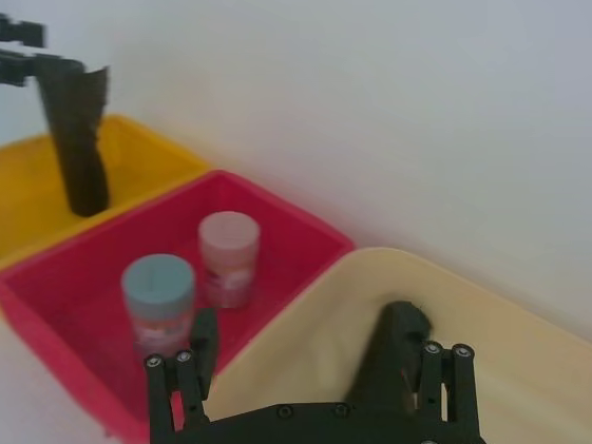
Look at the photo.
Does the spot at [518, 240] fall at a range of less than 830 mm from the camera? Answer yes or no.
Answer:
Yes
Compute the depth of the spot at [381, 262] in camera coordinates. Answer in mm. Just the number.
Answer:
378
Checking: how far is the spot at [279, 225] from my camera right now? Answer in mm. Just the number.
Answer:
413
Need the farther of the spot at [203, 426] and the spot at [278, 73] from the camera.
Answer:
spot at [278, 73]
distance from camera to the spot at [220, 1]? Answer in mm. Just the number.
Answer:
414
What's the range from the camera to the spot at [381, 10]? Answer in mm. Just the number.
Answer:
322
